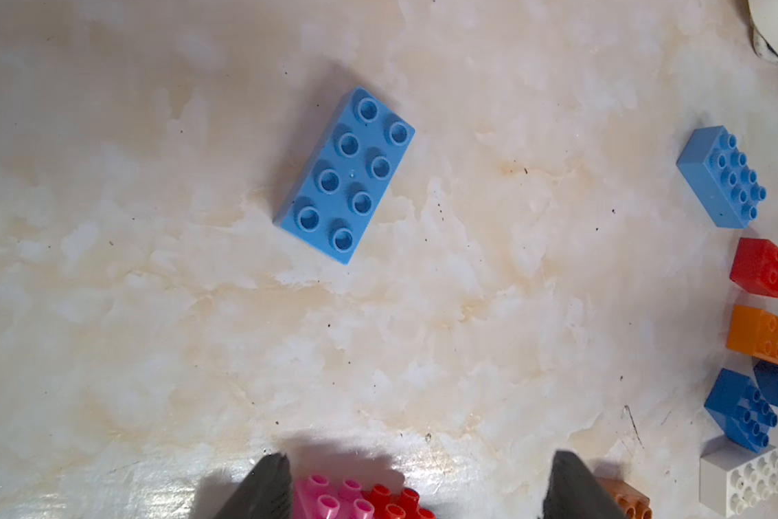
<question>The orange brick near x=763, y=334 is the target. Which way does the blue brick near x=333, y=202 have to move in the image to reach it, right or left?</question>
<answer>right</answer>
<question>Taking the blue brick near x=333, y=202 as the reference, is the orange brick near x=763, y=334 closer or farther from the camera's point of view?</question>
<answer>farther</answer>
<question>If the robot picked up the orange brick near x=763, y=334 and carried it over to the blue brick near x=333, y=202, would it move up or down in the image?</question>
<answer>up</answer>
